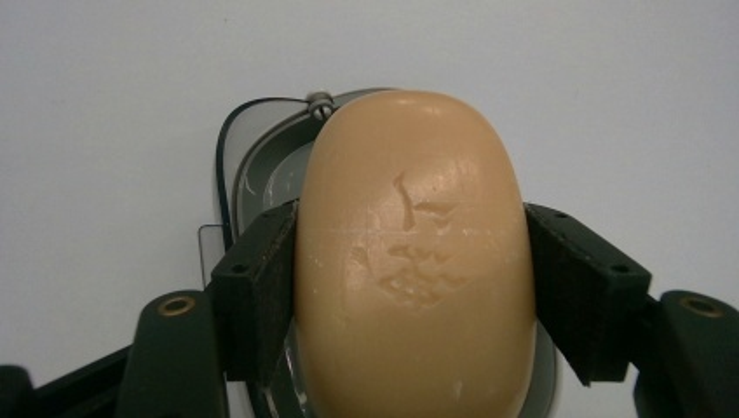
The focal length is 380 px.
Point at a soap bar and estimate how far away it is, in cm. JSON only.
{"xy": [417, 317], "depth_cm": 7.5}
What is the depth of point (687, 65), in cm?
24.4
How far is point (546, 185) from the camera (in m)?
0.190
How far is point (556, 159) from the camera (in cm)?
19.8
